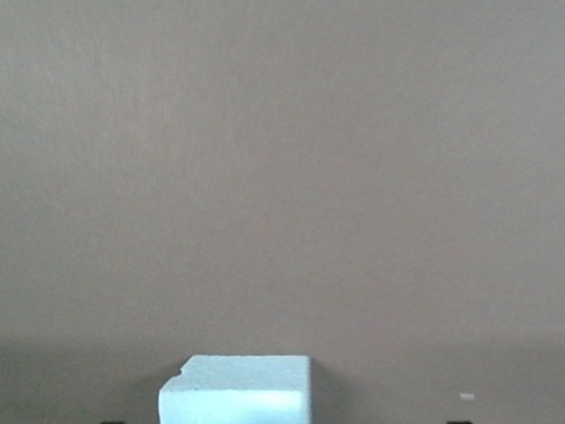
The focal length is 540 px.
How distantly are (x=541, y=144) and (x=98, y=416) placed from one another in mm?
267

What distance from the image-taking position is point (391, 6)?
274 millimetres

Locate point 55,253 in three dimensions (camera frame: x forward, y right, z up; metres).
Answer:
(0.282, -0.117, -0.022)

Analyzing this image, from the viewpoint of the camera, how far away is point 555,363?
0.869 ft

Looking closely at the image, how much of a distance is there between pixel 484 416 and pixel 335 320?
0.303ft

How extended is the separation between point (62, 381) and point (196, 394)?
0.330 ft

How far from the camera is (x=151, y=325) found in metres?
0.278

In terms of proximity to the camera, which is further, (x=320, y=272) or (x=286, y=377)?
(x=320, y=272)

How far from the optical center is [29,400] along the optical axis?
0.281 metres

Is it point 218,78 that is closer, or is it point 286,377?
point 286,377

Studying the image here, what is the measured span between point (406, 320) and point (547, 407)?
0.285ft

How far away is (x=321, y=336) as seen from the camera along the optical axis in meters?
0.273

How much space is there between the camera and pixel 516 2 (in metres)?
0.270

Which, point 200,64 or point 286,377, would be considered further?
point 200,64

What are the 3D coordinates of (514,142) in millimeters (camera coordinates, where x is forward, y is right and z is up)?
(269, 117, 35)

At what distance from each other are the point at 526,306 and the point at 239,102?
0.588 ft

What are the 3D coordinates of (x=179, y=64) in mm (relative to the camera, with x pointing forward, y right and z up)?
(280, -52, 74)

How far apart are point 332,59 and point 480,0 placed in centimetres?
8.0

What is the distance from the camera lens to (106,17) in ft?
0.930

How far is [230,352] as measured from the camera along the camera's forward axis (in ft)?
0.904

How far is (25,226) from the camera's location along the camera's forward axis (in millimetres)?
284
